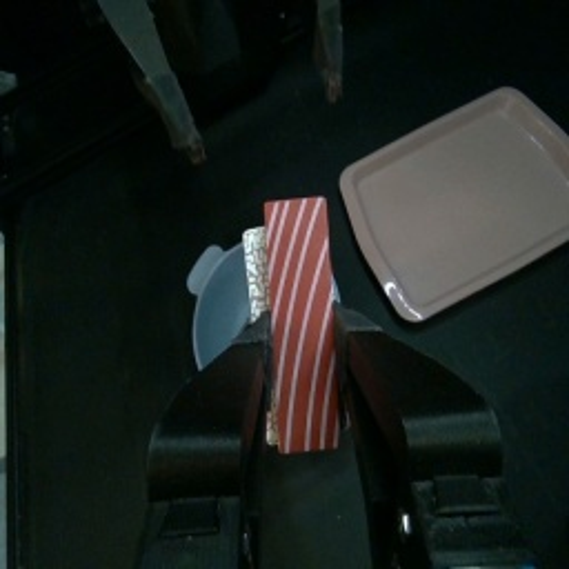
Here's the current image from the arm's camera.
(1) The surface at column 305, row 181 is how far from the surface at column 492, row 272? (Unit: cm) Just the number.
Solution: 19.4
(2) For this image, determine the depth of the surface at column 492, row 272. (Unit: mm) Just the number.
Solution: 301
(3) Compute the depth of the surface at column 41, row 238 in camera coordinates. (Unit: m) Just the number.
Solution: 0.413
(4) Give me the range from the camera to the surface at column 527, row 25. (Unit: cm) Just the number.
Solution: 43.4
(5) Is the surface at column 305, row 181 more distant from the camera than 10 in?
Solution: Yes
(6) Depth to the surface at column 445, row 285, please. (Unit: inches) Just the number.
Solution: 12.0
